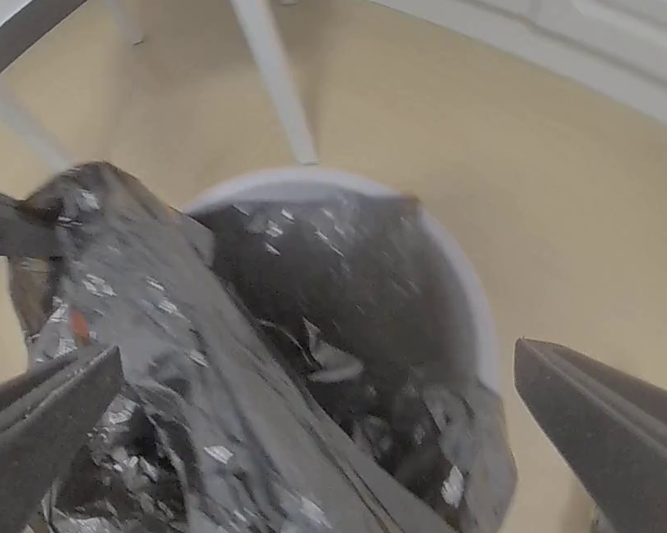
**Question:** depth from camera for the spot at <571, 112>
Give it in cm. Format: JSON
**Answer:** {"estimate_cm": 51.9}

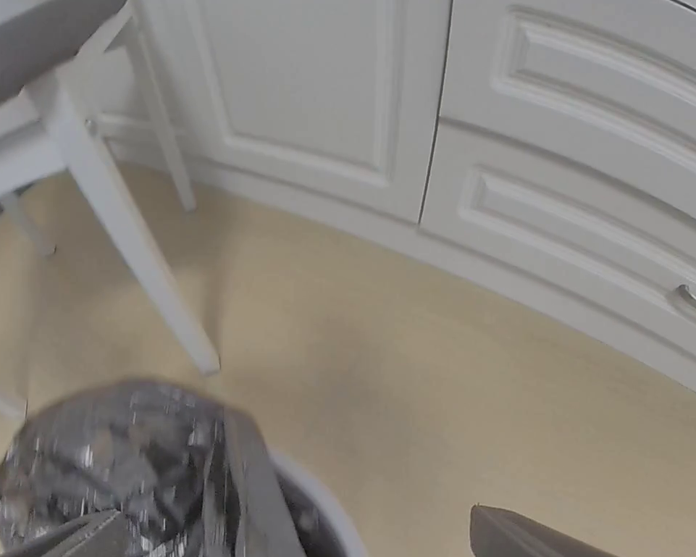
**Question:** depth from camera for the spot at <275, 56>
Give it in cm. Format: JSON
**Answer:** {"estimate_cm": 45.6}

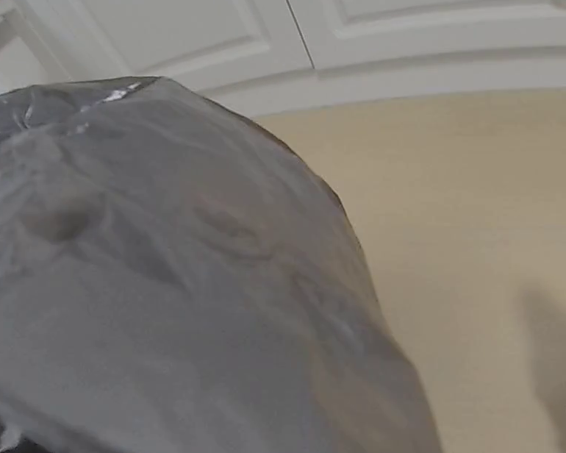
**Question:** depth from camera for the spot at <495, 34>
Give it in cm. Format: JSON
**Answer:** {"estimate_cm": 43.5}

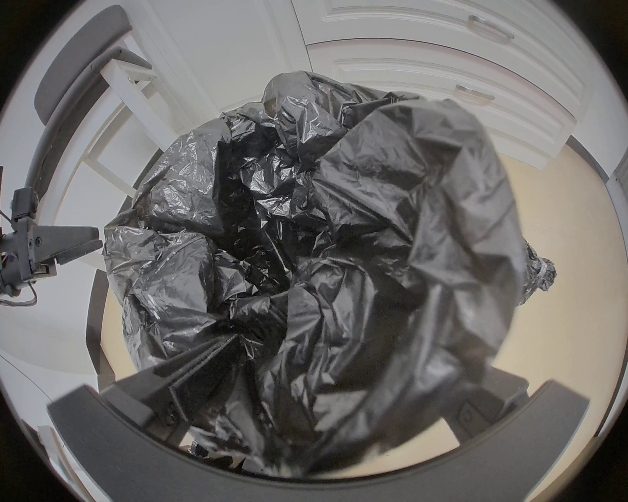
**Question:** depth from camera for the spot at <192, 115>
Give it in cm. Format: JSON
**Answer:** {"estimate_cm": 41.8}

